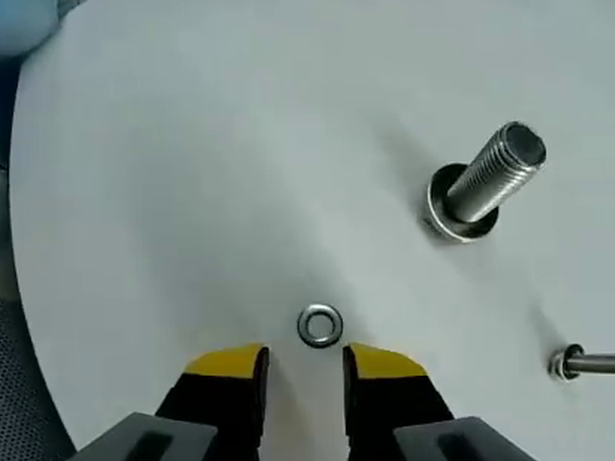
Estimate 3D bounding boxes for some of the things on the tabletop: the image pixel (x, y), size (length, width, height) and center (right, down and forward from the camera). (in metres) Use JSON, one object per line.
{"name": "large silver bolt", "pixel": [463, 201], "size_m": [0.034, 0.027, 0.066], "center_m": [0.064, -0.014, 0.110]}

